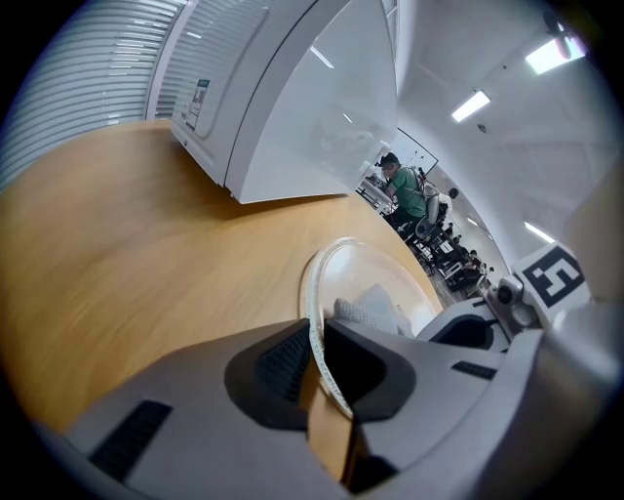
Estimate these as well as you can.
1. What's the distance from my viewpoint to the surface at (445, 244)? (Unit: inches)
approximately 118.6 in
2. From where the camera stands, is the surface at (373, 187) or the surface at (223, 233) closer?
the surface at (223, 233)
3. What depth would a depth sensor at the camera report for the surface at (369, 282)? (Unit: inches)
approximately 7.6 in
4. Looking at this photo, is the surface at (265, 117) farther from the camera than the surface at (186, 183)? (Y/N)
N
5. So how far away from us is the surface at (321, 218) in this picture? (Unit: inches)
approximately 10.3 in
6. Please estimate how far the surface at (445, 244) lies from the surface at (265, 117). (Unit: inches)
approximately 176.4 in
